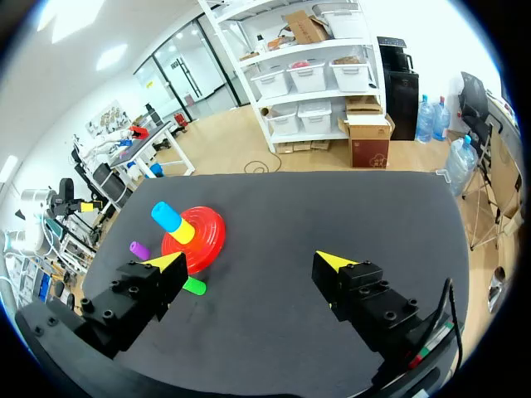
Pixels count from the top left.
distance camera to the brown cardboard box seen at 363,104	105.7 cm
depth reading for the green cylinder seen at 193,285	26.6 cm
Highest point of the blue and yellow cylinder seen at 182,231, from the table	12.1 cm
